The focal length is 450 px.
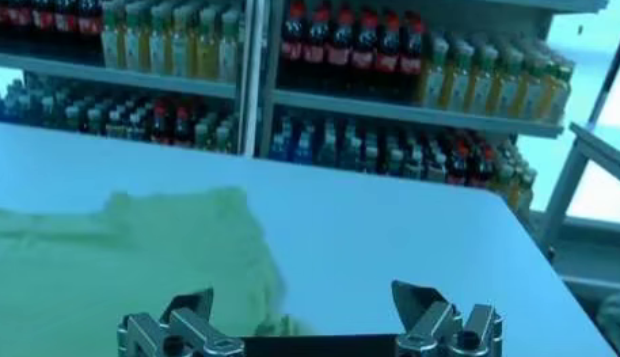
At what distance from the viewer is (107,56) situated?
53.48 inches

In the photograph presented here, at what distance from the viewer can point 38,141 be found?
0.672m

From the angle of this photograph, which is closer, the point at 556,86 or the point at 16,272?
the point at 16,272

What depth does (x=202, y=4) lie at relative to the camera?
4.807 feet

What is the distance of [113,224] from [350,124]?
1157 millimetres

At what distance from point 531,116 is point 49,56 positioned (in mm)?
1470

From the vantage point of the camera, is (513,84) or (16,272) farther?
(513,84)

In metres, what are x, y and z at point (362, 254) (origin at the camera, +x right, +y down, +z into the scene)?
(0.061, 0.088, 0.520)

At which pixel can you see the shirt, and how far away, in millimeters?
[34,297], 390 millimeters

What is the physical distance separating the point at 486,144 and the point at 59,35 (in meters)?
1.372

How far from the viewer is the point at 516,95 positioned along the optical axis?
1351 millimetres

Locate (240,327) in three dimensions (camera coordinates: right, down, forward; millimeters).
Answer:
(-62, 133, 393)

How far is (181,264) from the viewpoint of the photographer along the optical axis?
462mm

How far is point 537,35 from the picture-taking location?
1.601 m

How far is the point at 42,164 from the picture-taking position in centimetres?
60.9

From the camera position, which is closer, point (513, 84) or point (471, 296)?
point (471, 296)

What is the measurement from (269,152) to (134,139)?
0.435 meters

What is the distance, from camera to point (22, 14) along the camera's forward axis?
1322mm
